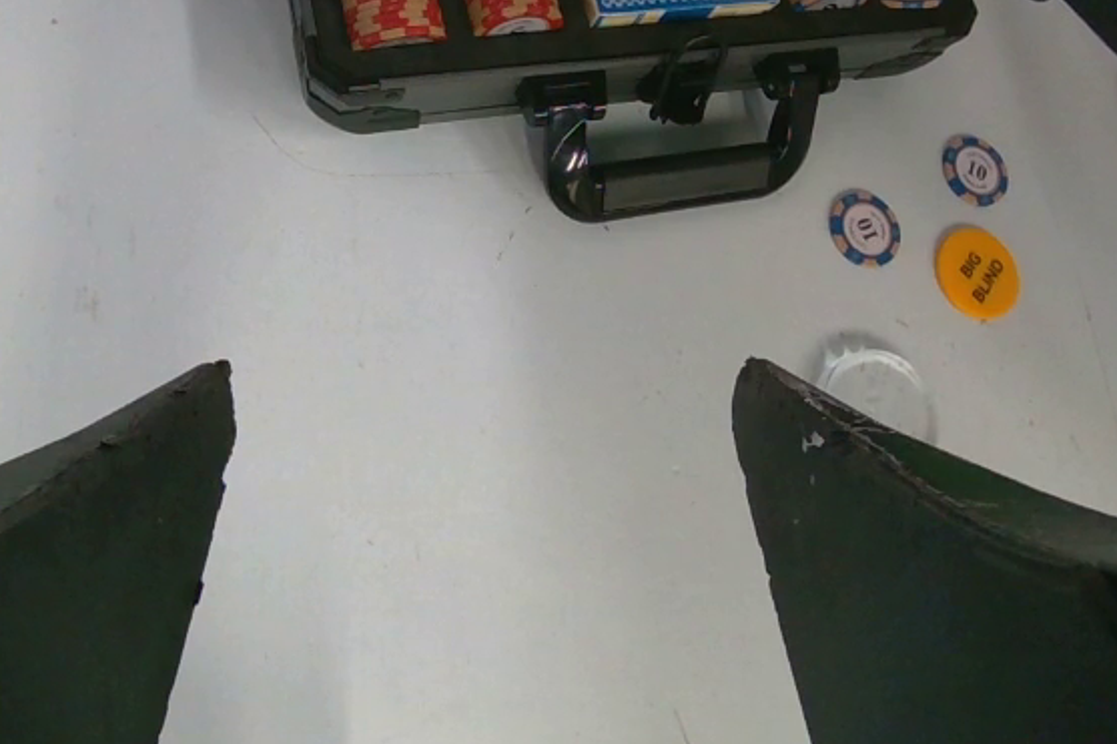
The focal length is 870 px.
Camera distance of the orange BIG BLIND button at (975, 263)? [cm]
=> 45.3 cm.
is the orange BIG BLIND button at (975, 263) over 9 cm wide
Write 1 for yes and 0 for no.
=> 0
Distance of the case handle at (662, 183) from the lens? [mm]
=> 400 mm.
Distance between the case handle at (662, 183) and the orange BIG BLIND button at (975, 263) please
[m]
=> 0.188 m.
